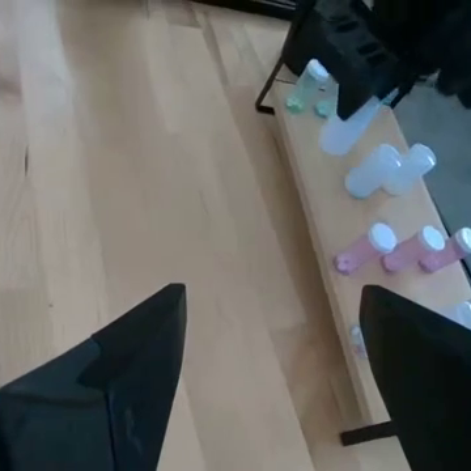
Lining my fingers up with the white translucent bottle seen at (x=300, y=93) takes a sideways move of 6 cm to the right.
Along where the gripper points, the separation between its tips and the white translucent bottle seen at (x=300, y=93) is 42 cm.
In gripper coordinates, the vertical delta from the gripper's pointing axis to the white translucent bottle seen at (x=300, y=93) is 3 cm up.
